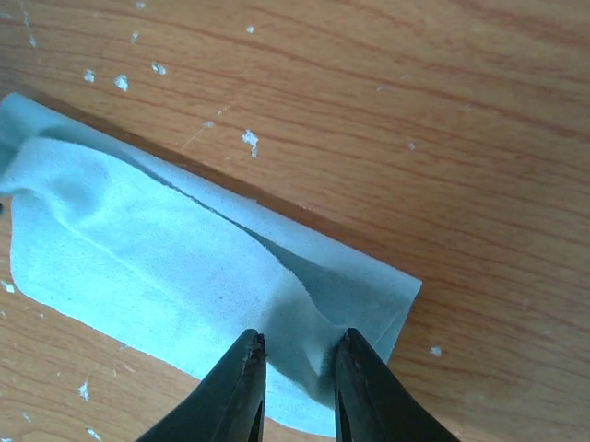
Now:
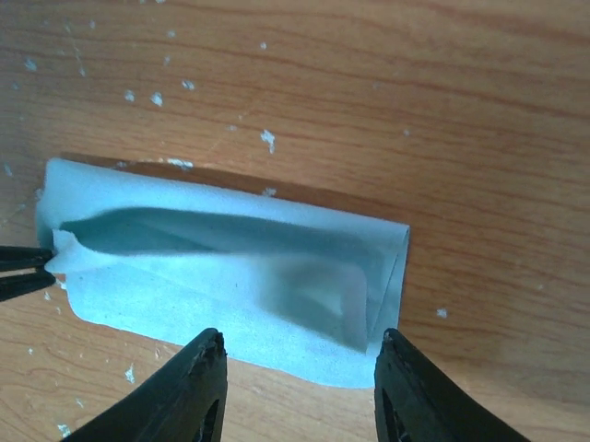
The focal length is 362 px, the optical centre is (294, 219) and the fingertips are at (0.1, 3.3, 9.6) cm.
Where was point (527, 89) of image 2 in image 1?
[556, 108]
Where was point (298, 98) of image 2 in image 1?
[287, 96]
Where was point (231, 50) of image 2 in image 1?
[212, 31]
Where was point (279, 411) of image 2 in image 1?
out of view
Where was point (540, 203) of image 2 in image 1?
[558, 240]
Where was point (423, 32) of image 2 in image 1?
[440, 30]
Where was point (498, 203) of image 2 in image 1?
[510, 236]
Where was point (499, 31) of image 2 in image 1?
[529, 37]
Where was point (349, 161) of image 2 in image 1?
[343, 174]
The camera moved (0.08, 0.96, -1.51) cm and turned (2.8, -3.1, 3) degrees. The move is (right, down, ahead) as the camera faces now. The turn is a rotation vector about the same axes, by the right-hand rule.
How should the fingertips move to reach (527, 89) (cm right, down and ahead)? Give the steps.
Same point in image 1: (556, 108)
Lens distortion: small
With the camera's turn undone = (556, 108) rotated by (-2.8, 3.1, -3) degrees = (577, 109)
Parallax in x = 577 - 527 = 50 px
Pixels from centre = 577 - 294 = 283 px
Depth = (focal length * move right - pixels from centre * move ahead) / parallax = (362 * 0.08 - 283 * (-1.51)) / 50 = (28.96 - (-427.33)) / 50 = 456.29 / 50 = 9.1 cm
Right of the camera = (x - centre x) * depth / focal length = (527 - 294) * 9.1 / 362 = 5.9 cm
Down from the camera = (y - centre y) * depth / focal length = (89 - 219) * 9.1 / 362 = -3.3 cm
From the fingertips = (right, down, depth) - fingertips = (5.9, -3.3, 9.1) - (0.1, 3.3, 9.6) = (5.8, -6.6, -0.5) cm
Between the fingers? no
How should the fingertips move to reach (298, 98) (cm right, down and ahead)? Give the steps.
Same point in image 1: (287, 96)
Lens distortion: small
With the camera's turn undone = (287, 96) rotated by (-2.8, 3.1, -3) degrees = (301, 115)
Parallax in y = 115 - 98 = 17 px
Pixels from centre = 115 - 219 = -104 px
Depth = (focal length * move down - pixels from centre * move ahead) / parallax = (362 * 0.96 - (-104) * (-1.51)) / 17 = (347.52 - 157.04) / 17 = 190.48 / 17 = 11.2 cm
Right of the camera = (x - centre x) * depth / focal length = (298 - 294) * 11.2 / 362 = 0.1 cm
Down from the camera = (y - centre y) * depth / focal length = (98 - 219) * 11.2 / 362 = -3.7 cm
From the fingertips = (right, down, depth) - fingertips = (0.1, -3.7, 11.2) - (0.1, 3.3, 9.6) = (0.0, -7.0, 1.6) cm
Between the fingers? no
